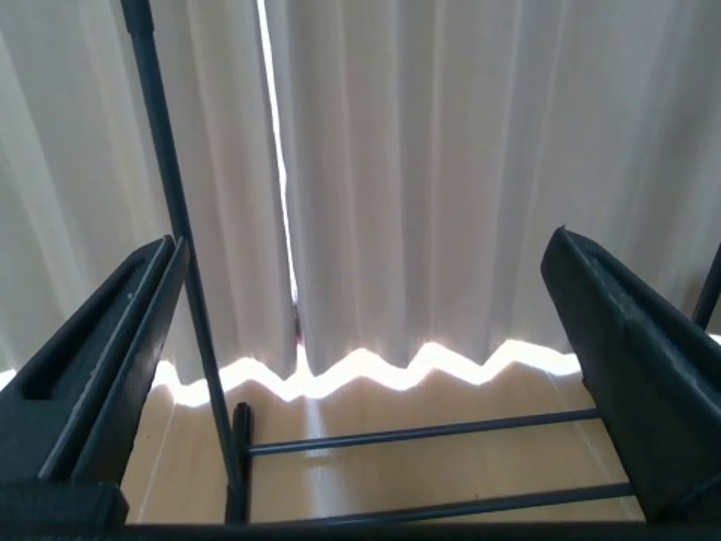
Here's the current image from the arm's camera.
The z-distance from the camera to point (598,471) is 35.9 inches.
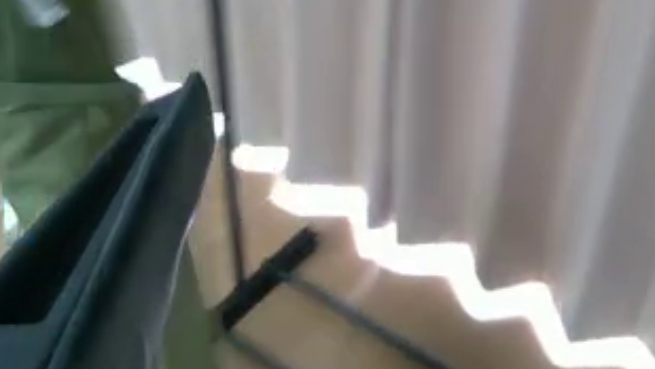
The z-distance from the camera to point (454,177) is 46.3 inches.
